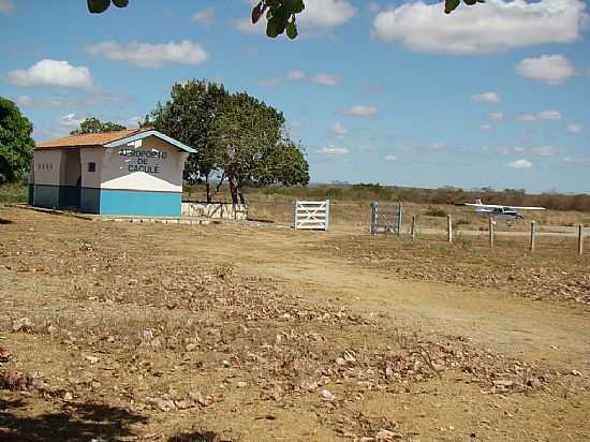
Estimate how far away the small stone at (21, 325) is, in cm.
844.5
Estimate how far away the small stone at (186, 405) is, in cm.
615.6
